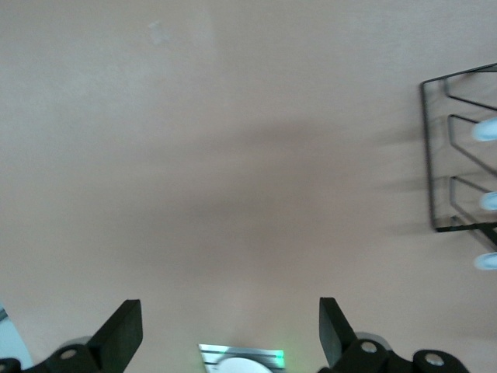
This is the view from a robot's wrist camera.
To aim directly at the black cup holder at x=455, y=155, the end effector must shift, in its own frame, up.
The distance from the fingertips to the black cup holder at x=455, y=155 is 41 centimetres.
